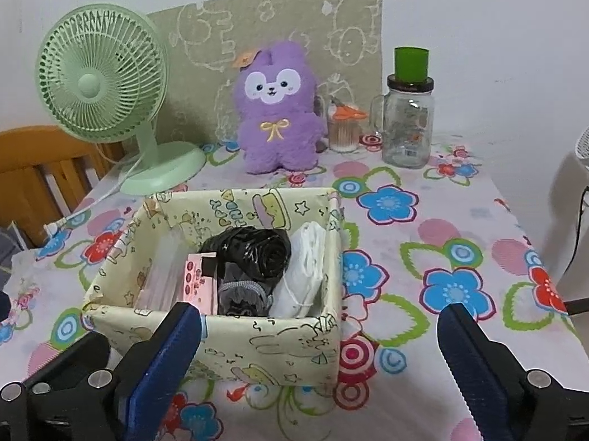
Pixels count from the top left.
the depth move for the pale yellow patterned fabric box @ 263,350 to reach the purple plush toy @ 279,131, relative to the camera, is farther
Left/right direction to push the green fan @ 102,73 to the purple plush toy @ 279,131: right.
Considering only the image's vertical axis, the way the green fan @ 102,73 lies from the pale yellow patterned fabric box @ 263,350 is up.
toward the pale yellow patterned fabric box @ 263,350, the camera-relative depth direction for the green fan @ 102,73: closer
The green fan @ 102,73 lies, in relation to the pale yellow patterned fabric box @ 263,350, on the left side of it in the image.
